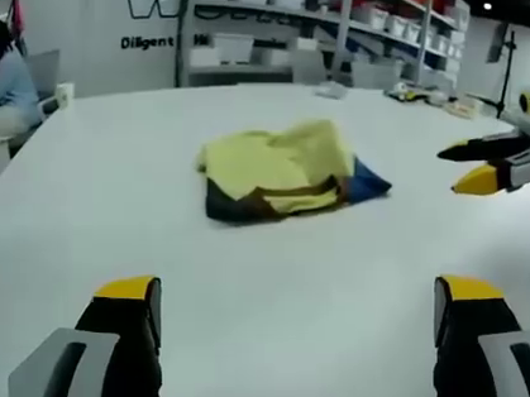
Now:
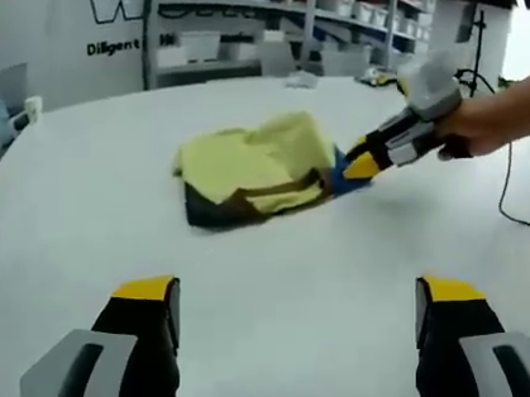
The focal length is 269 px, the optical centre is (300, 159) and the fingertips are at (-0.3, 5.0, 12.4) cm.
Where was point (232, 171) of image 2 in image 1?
[253, 171]
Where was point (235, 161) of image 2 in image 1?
[257, 162]
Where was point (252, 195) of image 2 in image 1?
[269, 195]
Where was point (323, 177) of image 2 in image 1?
[340, 184]
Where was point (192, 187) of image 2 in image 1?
[214, 183]
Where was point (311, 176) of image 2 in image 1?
[329, 182]
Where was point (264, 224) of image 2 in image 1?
[280, 223]
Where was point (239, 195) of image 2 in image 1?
[257, 194]
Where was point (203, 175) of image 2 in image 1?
[225, 172]
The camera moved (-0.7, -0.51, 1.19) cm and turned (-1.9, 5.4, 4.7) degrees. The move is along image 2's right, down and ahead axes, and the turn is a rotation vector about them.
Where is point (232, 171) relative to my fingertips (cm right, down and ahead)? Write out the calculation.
Match in image 1: (253, 171)
Lens distortion: small
Corrected for the turn = (253, 171) rotated by (1.9, -5.4, -4.7) degrees = (227, 167)
Disparity in x = 227 − 232 = -5 px, too small to triangulate
Depth by eye ≈ 35.1 cm
Right of the camera ≈ -9.2 cm
Down from the camera ≈ 1.5 cm
Offset = (right, down, depth) − fingertips = (-9.2, 1.5, 35.1) − (-0.3, 5.0, 12.4) = (-8.9, -3.5, 22.7) cm
Would the fingertips close on that exact spot? no
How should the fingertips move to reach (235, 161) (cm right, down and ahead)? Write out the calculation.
Match in image 1: (257, 162)
Lens distortion: small
Corrected for the turn = (257, 162) rotated by (1.9, -5.4, -4.7) degrees = (231, 158)
Disparity in x = 231 − 235 = -4 px, too small to triangulate
Depth by eye ≈ 37.0 cm
Right of the camera ≈ -9.1 cm
Down from the camera ≈ 0.2 cm
Offset = (right, down, depth) − fingertips = (-9.1, 0.2, 37.0) − (-0.3, 5.0, 12.4) = (-8.8, -4.8, 24.6) cm
Would the fingertips close on that exact spot? no
